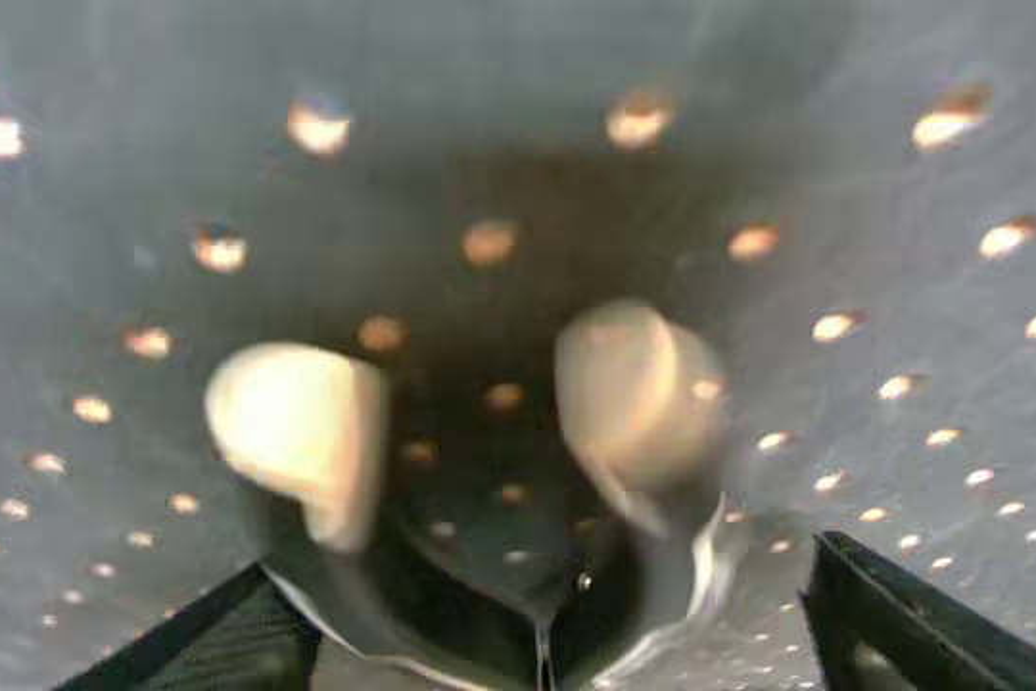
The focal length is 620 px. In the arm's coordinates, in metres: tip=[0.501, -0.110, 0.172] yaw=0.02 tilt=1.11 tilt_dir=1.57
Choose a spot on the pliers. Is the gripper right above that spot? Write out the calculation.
Pliers: pixel (634, 392)
Where the gripper would land: (543, 633)
Gap right in the image: about 0.006 m
Gap up in the image: about 0.008 m
Image right, in the arm's axes = (cos(yaw), sin(yaw)) = (cos(0.02), sin(0.02)) = (1.000, 0.020)
Image up, in the arm's axes = (-sin(yaw), cos(yaw)) = (-0.020, 1.000)
Move = gap right * image right + gap up * image up = 0.006 * (1.000, 0.020) + 0.008 * (-0.020, 1.000) = (0.006, 0.008) m
Goal = tip + move = (0.501, -0.110) + (0.006, 0.008) = (0.507, -0.102) m
Length of the move = sqrt(0.006^2 + 0.008^2) = 0.010 m
Lined up (within 0.02 m)? 0.010 < 0.02, so yes
